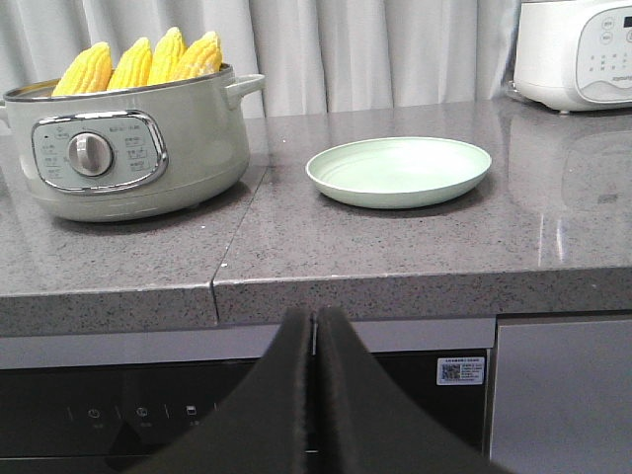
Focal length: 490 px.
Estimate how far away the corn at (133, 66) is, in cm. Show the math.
Real span: about 4.2 cm
Opposite edges: (119, 60), (149, 73)
Apparent span = sqrt((149 - 119)^2 + (73 - 60)^2) = 33 px
Depth = focal length * real span / apparent span = 490 * 4.2 / 33 = 62.4 cm
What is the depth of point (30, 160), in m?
0.47
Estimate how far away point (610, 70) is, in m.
0.70
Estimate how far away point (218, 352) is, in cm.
42.6
